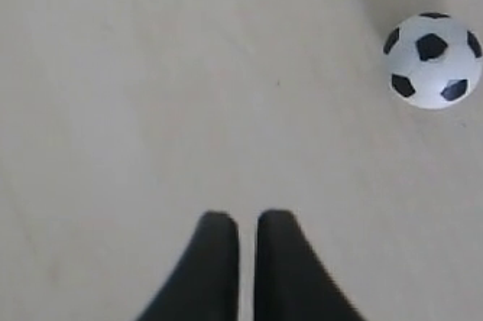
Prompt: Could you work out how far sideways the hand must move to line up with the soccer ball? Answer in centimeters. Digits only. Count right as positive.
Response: 6.4

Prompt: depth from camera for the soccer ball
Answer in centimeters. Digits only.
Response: 24.4

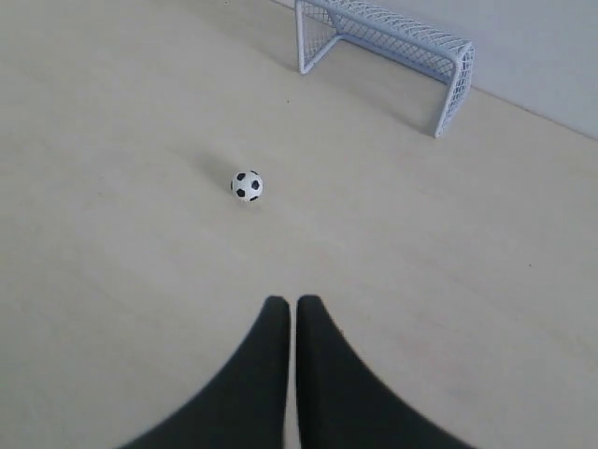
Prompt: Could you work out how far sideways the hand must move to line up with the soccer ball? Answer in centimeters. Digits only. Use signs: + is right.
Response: -5.1

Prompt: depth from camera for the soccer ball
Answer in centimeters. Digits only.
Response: 50.0

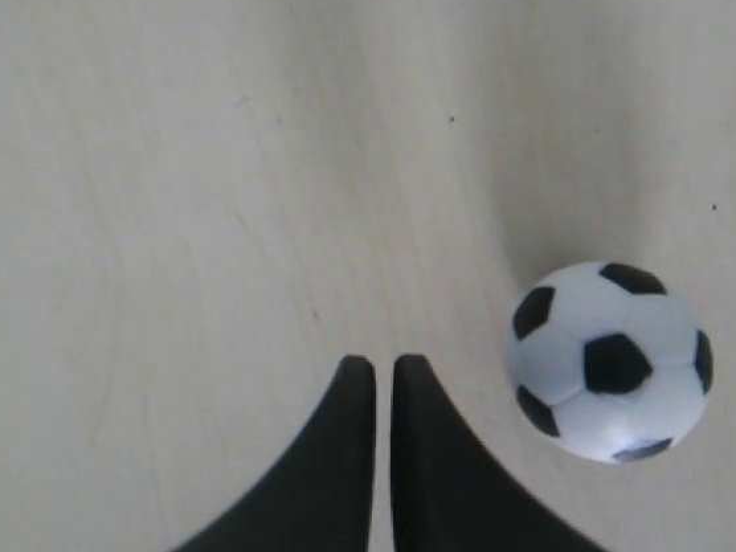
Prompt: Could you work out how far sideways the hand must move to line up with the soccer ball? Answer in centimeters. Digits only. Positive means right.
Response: 3.5

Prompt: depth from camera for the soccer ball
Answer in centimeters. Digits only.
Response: 10.2

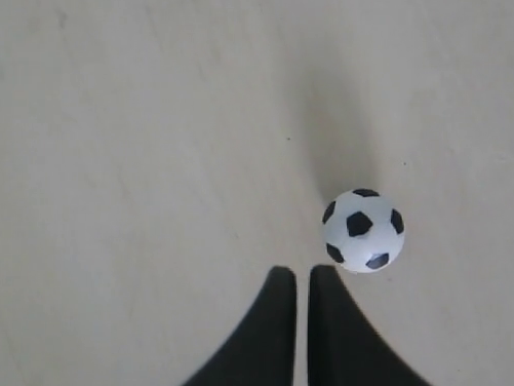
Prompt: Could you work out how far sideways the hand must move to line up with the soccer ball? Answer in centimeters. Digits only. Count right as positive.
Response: 2.4

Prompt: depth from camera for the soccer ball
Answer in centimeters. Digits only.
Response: 19.7

